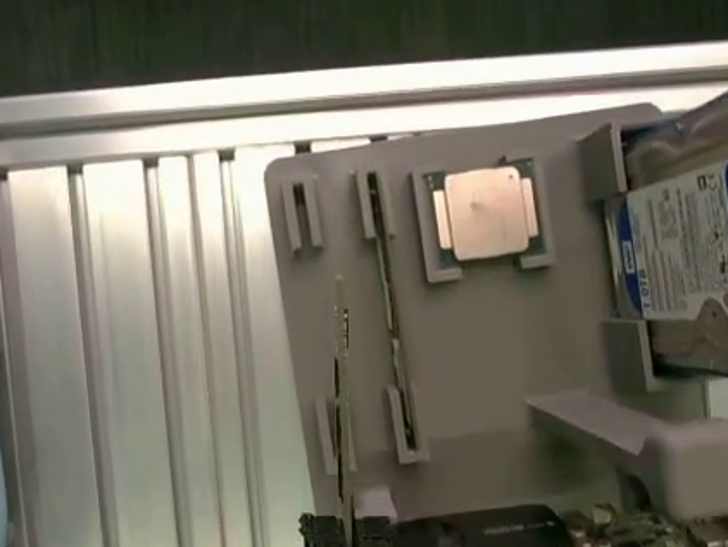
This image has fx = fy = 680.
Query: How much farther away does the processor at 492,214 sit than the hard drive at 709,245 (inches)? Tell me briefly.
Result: It's 2.9 inches deeper.
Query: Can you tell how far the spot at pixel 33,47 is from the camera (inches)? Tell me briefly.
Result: Looks like 46.3 inches.
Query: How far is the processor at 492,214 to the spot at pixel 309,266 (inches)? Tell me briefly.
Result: That's roughly 3.7 inches.
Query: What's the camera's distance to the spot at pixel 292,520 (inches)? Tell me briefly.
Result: Maybe 13.6 inches.
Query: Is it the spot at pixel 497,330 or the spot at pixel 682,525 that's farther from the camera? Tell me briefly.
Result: The spot at pixel 497,330 is the farther one.
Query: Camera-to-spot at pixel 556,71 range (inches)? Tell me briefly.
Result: That's 14.5 inches.
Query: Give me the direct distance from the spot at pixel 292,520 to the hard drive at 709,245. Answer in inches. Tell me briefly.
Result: 9.2 inches
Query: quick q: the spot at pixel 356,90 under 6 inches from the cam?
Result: no
